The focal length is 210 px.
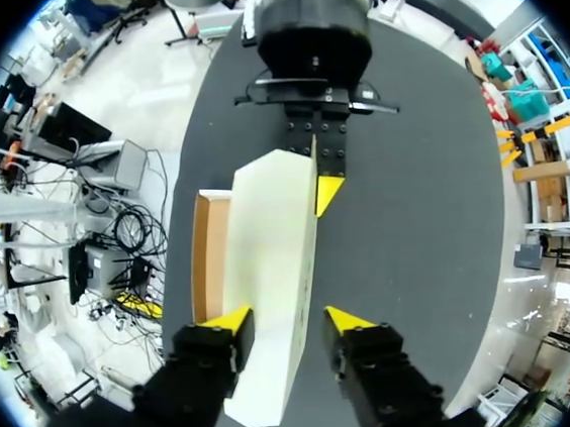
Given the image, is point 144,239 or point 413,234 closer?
point 413,234

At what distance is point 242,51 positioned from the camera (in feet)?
1.04

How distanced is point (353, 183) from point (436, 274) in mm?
218

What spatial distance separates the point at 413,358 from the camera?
0.890 feet

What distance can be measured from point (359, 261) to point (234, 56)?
0.42 m

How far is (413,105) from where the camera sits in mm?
318

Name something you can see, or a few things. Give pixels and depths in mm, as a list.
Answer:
- lid [271,261]: 119 mm

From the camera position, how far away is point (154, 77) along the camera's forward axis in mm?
1116

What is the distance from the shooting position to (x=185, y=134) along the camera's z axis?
29.8cm

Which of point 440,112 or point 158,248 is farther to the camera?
point 158,248

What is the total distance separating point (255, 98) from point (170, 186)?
971mm

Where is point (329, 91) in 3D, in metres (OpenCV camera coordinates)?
(0.034, -0.093, 0.139)

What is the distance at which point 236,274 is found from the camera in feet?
0.39

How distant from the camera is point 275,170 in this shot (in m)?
0.13

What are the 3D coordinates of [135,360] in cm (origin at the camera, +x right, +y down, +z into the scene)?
(-106.6, 101.9, 93.9)

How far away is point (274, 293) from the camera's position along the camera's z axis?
11.7cm

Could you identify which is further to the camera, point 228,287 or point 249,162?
point 249,162

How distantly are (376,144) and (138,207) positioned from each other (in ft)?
3.57
